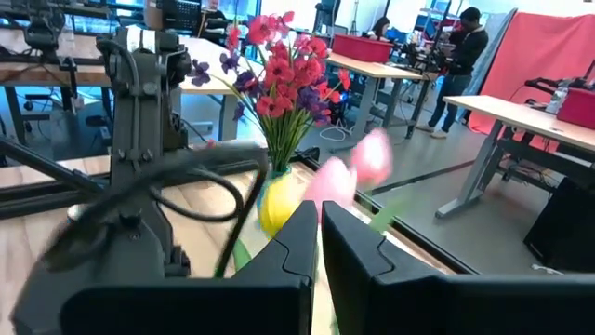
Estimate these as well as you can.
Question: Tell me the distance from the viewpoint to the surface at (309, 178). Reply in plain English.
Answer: Approximately 0.79 m.

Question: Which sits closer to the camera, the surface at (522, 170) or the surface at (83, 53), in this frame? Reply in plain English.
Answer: Should be the surface at (83, 53).

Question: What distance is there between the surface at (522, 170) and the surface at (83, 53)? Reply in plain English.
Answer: approx 3.52 m

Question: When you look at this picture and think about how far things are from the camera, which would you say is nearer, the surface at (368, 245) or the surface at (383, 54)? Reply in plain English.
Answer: The surface at (368, 245), by the look of it.

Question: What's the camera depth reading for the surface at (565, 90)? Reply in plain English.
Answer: Around 2.30 m.

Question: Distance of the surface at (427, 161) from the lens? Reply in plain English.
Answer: Roughly 3.31 m from the viewpoint.

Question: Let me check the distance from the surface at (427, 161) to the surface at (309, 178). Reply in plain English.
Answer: Estimated: 2.89 m.

